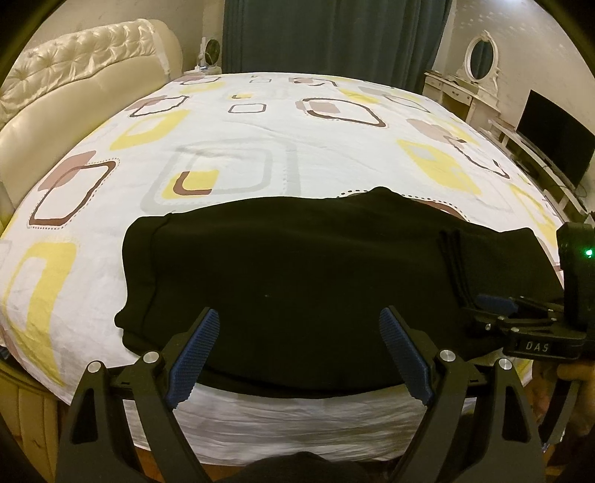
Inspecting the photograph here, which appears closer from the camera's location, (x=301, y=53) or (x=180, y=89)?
(x=180, y=89)

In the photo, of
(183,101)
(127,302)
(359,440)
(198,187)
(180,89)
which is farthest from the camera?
(180,89)

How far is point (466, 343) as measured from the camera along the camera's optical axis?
0.162 metres

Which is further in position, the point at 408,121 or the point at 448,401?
the point at 408,121

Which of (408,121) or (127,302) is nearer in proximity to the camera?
(127,302)

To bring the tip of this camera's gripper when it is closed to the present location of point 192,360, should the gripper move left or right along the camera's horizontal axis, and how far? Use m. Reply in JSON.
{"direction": "left", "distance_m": 0.042}

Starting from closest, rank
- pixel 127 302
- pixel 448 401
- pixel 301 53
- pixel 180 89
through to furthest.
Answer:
pixel 448 401
pixel 127 302
pixel 180 89
pixel 301 53

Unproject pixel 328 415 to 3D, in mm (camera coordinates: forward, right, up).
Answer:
(144, 23, -132)

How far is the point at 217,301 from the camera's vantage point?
171 millimetres

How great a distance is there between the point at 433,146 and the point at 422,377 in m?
0.642

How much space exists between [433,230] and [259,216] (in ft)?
0.673

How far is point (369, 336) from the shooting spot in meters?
0.164

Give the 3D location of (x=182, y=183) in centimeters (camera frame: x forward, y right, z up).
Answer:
(30.8, -17.9, 9.9)

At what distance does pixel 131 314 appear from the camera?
0.154 meters

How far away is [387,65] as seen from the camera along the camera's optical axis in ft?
6.614

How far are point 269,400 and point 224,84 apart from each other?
1186mm

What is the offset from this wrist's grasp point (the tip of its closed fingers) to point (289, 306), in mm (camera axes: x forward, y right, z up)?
(43, -7, -11)

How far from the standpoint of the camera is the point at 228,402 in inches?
5.59

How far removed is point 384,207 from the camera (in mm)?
261

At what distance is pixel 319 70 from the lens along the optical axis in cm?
208.5

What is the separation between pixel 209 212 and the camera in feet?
0.741

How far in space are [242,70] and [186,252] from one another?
2.912 metres

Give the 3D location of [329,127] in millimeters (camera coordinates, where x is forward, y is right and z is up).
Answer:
(476, 70, 281)

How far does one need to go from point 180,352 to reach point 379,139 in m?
0.541

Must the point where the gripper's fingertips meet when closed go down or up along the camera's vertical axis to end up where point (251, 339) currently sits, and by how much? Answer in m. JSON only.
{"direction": "down", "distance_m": 0.034}

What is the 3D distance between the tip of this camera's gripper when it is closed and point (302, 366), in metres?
0.056

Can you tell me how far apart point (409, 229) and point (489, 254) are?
0.418ft
